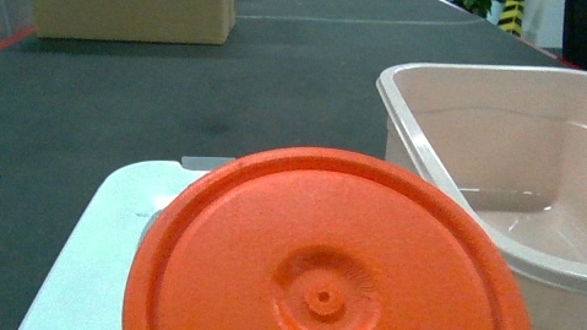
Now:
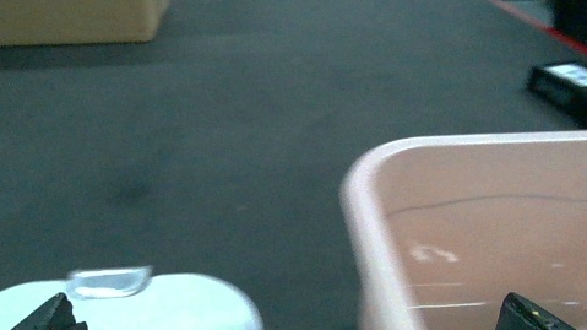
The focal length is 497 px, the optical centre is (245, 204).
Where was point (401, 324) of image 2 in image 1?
[403, 116]
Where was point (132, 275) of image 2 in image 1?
[225, 160]
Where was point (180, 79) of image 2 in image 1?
[248, 68]
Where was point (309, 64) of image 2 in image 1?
[352, 67]
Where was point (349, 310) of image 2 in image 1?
hidden
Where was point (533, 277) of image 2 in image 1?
[501, 170]
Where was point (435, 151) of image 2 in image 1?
[435, 68]
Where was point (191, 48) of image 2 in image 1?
[256, 51]
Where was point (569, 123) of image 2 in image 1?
hidden
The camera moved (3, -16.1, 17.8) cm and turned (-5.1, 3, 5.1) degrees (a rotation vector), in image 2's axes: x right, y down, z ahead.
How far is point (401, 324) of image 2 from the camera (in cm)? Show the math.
Match in image 1: (403, 116)
Lens distortion: small
With the camera's turn undone = (403, 116) rotated by (5.1, -3, -5.1) degrees = (367, 58)
Shift in y = 58 - 324 = -266 px
Pixels from centre = 58 - 204 = -146 px
Depth = (focal length · move down - pixels from centre · move ahead) / shift = (497 · (-16.1) - (-146) · 17.8) / (-266) = (-8001.7 - (-2598.8)) / (-266) = -5402.9 / (-266) = 20.3 cm
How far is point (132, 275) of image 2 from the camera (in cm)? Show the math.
Match in image 1: (225, 160)
Lens distortion: small
With the camera's turn undone = (225, 160) rotated by (5.1, -3, -5.1) degrees = (193, 118)
Shift in y = 118 - 275 = -157 px
Pixels from centre = 118 - 204 = -86 px
Depth = (focal length · move down - pixels from centre · move ahead) / shift = (497 · (-16.1) - (-86) · 17.8) / (-157) = (-8001.7 - (-1530.8)) / (-157) = -6470.9 / (-157) = 41.2 cm
